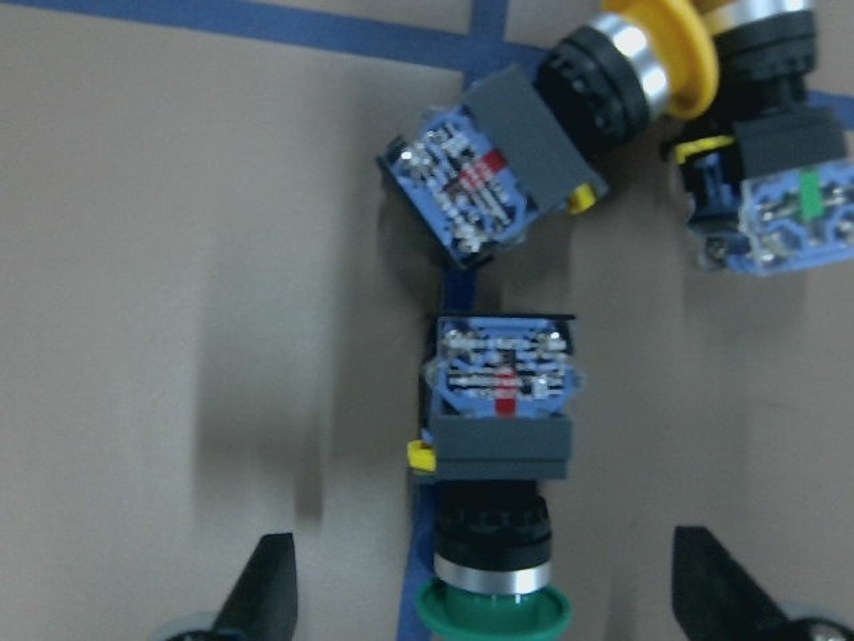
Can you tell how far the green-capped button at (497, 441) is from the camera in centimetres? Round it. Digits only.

14

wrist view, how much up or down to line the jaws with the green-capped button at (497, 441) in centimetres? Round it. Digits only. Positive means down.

-3

